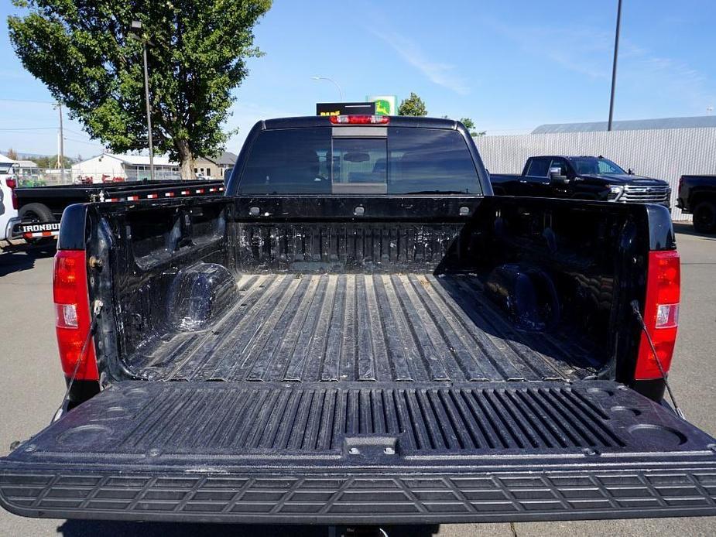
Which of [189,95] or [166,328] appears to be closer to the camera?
[166,328]

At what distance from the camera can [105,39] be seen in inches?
779

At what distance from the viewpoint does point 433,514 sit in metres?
1.46

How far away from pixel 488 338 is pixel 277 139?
2.38m

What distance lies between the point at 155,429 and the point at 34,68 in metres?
23.6

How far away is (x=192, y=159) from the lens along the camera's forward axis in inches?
938

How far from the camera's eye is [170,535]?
108 inches

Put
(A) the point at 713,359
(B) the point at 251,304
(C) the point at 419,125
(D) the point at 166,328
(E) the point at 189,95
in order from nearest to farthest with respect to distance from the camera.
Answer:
(D) the point at 166,328 < (B) the point at 251,304 < (C) the point at 419,125 < (A) the point at 713,359 < (E) the point at 189,95

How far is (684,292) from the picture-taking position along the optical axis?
8391 mm

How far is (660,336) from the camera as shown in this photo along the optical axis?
2094 millimetres

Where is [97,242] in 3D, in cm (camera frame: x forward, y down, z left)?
(210, -11, 109)

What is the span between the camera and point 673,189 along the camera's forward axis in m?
22.3

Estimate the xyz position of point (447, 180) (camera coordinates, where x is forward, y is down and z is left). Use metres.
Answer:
(4.09, -0.72, -0.72)

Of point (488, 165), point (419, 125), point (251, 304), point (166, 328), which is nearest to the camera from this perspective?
point (166, 328)

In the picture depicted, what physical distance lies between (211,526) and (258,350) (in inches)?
42.6

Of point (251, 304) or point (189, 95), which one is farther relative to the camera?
point (189, 95)

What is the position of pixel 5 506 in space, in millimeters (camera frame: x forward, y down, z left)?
(1474, 698, 1032)

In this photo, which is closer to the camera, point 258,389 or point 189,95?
point 258,389

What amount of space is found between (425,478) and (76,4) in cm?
2407

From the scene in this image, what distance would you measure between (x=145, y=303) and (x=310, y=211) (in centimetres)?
169

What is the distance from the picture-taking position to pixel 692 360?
5234 millimetres

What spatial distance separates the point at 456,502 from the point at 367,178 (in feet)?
9.91

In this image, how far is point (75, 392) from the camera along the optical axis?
2.13 meters
